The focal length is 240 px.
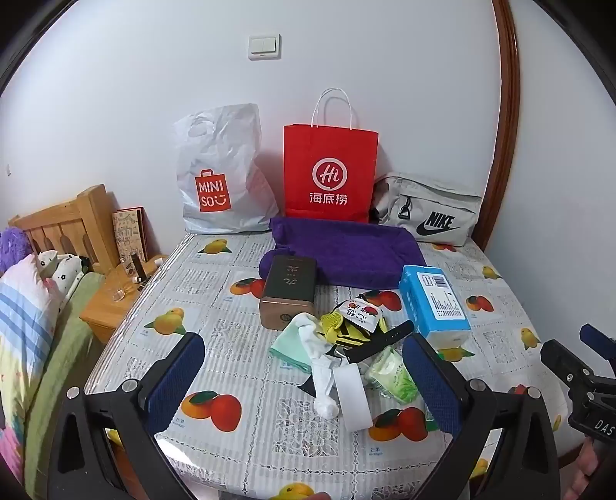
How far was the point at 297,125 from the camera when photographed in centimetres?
49.0

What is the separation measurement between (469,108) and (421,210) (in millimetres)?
429

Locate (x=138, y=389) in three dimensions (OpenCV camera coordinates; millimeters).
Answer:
(-58, 43, 59)

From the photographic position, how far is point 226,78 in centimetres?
48.6

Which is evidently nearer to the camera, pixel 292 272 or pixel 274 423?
pixel 274 423

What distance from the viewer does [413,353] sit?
97 millimetres

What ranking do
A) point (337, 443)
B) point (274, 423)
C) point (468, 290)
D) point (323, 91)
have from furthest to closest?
1. point (323, 91)
2. point (468, 290)
3. point (274, 423)
4. point (337, 443)

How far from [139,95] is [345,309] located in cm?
88.1

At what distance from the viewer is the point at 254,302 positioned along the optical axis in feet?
1.35

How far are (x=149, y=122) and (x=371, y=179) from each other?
2.363 ft

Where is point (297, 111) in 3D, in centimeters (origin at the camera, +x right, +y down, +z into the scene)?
(-2.0, -43.4, 55.7)

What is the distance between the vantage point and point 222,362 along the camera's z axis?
30.8 cm

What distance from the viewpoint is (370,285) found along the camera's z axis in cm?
44.8

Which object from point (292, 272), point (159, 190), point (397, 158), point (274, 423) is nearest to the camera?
point (274, 423)

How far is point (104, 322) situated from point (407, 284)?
82.6 cm

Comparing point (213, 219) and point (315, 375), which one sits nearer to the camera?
point (315, 375)

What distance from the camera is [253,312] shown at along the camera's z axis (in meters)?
0.40

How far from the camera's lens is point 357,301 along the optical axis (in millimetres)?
368

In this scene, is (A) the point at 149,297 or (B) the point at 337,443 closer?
(B) the point at 337,443

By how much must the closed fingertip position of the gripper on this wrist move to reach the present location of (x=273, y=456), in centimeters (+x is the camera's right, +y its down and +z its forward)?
(-3.6, 18.6, 7.8)

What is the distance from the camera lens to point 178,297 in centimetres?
40.5

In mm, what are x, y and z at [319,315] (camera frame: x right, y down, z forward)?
(26, 83, 396)

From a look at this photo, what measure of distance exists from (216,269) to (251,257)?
3.24 inches

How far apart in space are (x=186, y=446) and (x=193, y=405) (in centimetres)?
6.2

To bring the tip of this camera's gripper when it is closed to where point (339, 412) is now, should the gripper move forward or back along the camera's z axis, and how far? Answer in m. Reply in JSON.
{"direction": "forward", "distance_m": 0.129}

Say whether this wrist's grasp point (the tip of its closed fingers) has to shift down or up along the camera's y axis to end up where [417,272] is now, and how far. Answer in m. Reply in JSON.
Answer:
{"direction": "up", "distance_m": 0.026}

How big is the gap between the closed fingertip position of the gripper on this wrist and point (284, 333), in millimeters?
217
